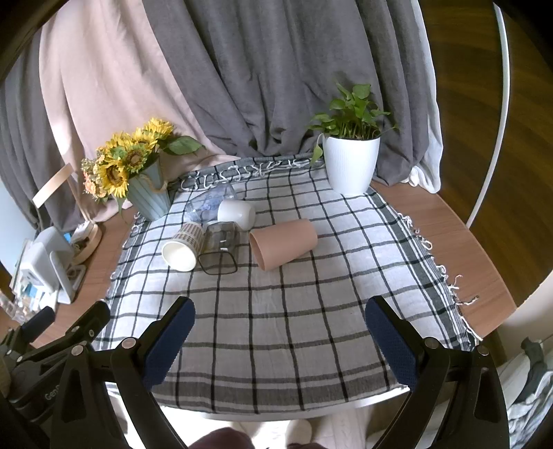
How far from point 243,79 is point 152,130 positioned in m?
0.27

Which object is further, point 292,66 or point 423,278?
point 292,66

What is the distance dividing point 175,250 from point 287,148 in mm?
423

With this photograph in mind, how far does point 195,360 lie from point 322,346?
19.3 cm

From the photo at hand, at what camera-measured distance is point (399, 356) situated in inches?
2.62

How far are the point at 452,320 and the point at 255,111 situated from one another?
656 mm

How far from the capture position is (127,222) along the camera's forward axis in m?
0.58

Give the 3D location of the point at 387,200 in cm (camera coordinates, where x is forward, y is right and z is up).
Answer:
(48.8, 27.5, 9.4)

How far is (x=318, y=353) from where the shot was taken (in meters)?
0.26

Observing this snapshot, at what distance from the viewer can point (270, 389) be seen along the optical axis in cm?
23.2

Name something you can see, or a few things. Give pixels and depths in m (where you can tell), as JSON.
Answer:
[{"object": "white potted plant", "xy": [350, 162], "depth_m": 0.433}, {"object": "terracotta cup", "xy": [283, 243], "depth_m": 0.346}, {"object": "clear bluish cup", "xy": [207, 202]}, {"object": "dark see-through square cup", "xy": [221, 247]}, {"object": "small white cup", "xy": [236, 213], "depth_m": 0.421}, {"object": "patterned paper cup", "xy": [183, 247], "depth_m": 0.367}]

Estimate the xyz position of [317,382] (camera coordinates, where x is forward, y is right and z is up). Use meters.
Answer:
(0.233, 0.051, -0.194)

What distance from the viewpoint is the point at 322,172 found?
594 millimetres

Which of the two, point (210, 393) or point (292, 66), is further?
point (292, 66)

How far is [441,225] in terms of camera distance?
15.85 inches

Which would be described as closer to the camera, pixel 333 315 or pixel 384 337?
pixel 384 337

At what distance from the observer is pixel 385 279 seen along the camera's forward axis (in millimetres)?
328

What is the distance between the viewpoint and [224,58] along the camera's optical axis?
377 mm
